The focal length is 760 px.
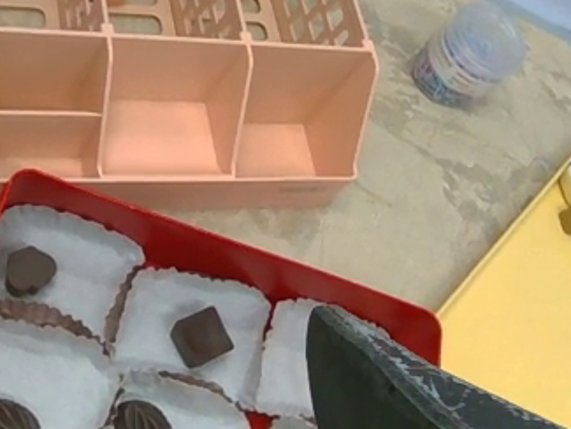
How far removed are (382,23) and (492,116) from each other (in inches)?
4.35

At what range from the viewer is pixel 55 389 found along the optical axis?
37.2 cm

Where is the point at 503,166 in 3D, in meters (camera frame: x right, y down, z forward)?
(0.157, -0.036, 0.598)

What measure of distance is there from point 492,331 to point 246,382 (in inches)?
7.51

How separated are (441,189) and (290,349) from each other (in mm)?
192

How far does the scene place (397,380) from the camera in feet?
0.350

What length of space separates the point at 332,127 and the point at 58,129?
0.598ft

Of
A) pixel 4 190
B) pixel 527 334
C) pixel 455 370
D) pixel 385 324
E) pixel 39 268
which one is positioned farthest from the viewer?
pixel 527 334

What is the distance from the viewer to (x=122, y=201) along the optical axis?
0.381 m

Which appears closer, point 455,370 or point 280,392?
point 280,392

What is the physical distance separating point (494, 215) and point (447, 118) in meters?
0.079

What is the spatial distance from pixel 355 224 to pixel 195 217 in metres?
0.113

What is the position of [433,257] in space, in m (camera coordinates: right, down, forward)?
(0.095, 0.028, 0.532)

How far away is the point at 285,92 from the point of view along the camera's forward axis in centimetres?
47.7

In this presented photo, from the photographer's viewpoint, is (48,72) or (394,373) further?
(48,72)

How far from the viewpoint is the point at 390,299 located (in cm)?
42.6

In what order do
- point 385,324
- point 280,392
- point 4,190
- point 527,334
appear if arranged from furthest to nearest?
point 527,334, point 385,324, point 280,392, point 4,190

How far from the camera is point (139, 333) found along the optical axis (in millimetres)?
401

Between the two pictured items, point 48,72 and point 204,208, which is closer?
point 48,72

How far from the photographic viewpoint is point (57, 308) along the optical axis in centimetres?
38.7

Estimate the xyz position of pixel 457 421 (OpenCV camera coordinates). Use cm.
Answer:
(1.9, 2.4, 9.3)

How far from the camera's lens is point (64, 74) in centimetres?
39.6

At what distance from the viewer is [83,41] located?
372 mm
